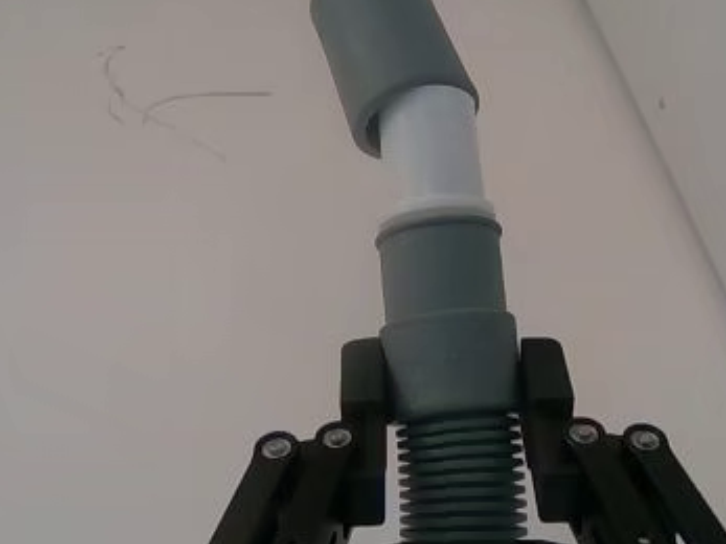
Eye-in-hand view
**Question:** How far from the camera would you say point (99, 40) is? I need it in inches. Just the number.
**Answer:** 24.6

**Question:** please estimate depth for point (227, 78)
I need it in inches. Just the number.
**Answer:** 24.0

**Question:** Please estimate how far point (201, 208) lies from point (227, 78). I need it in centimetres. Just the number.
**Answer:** 11.2

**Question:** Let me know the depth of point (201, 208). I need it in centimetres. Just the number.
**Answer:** 55.8

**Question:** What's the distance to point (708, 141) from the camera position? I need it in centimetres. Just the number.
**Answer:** 45.5

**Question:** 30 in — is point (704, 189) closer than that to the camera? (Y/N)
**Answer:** Y.

